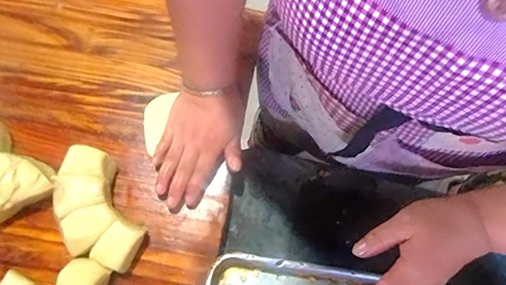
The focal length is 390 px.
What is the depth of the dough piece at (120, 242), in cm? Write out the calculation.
Opposite edges: (128, 221), (105, 267)
Actual size ~ 6.5 cm
Apparent size = sqrt((128 - 105)**2 + (267 - 221)**2) = 51 px
Depth = focal length * actual size / apparent size = 390 * 6.5 / 51 = 49.7 cm
